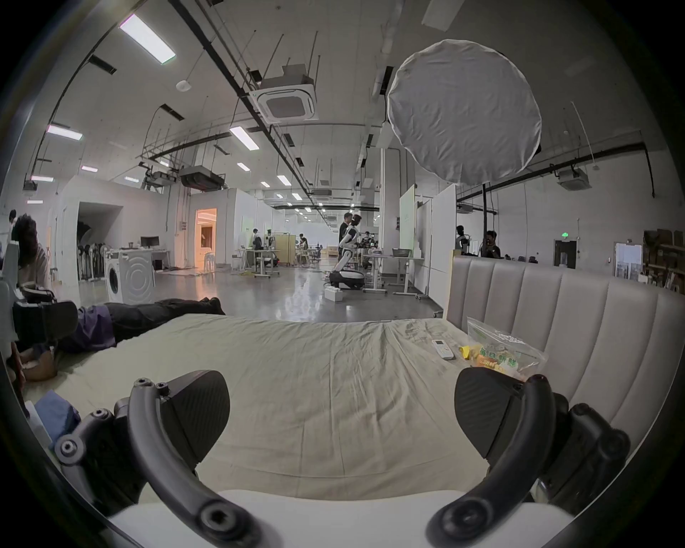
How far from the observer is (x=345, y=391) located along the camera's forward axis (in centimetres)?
48.3

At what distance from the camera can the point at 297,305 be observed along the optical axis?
2.975 metres

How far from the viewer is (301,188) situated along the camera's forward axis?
7366mm

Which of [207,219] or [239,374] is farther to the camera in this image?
[207,219]

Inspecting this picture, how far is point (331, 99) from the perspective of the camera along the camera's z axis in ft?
13.418

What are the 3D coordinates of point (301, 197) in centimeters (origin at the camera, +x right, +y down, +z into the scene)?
(-160.1, -293.8, 732.5)

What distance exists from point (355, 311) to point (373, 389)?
90.20 inches

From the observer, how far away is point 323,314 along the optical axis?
265.0 cm

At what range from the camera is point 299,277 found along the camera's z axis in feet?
17.704

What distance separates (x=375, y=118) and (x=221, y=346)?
5.843 m

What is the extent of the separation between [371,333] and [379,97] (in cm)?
480.1

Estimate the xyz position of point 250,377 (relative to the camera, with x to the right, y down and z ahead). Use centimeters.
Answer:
(-26.6, 30.0, 49.9)

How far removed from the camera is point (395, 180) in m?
5.581

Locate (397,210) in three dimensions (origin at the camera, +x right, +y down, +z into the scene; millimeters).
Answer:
(1585, -1861, 5603)

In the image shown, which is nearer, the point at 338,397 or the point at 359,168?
the point at 338,397

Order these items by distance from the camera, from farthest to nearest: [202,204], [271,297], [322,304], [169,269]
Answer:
[202,204], [169,269], [271,297], [322,304]

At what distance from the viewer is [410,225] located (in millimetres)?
3882

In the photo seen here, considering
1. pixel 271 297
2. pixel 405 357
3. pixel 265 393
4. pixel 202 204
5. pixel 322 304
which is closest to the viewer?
pixel 265 393

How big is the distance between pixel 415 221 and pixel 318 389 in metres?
3.785

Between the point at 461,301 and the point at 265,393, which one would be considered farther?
the point at 461,301

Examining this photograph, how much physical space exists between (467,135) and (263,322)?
1.427 m

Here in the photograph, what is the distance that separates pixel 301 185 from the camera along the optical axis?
23.724 feet

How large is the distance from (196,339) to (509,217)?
9.210 m
